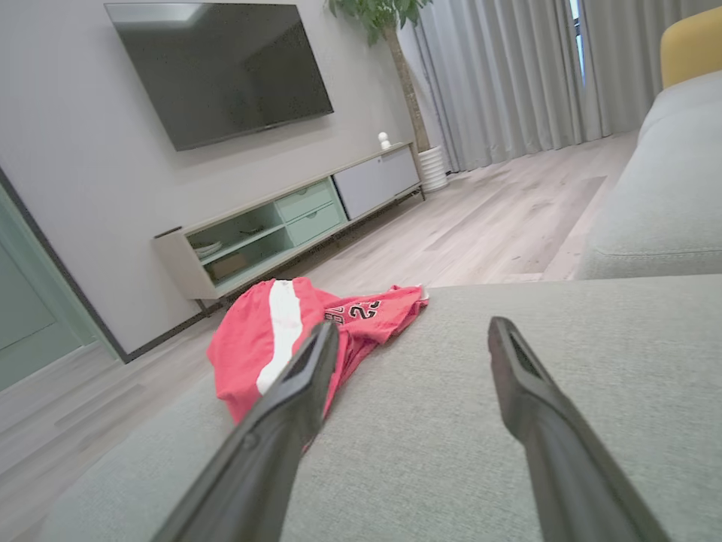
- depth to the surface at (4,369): 2.470m.
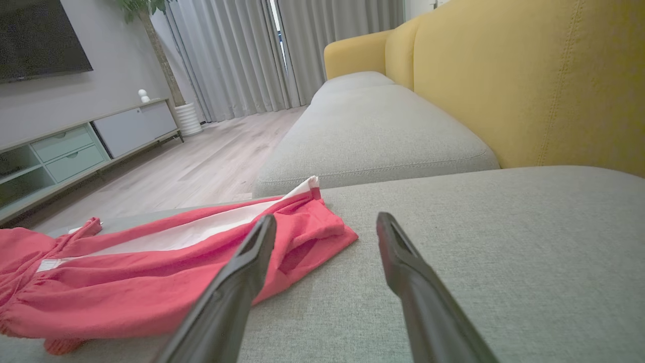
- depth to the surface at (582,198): 0.267m.
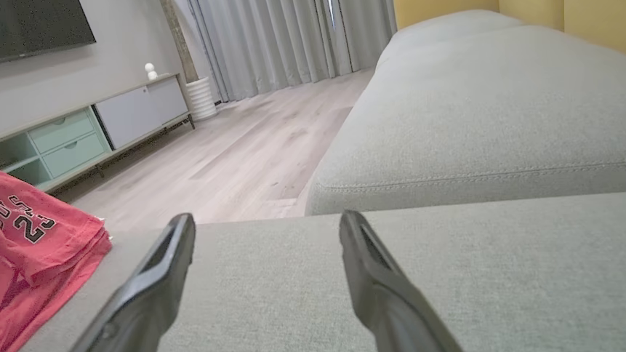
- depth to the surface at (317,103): 2.725m.
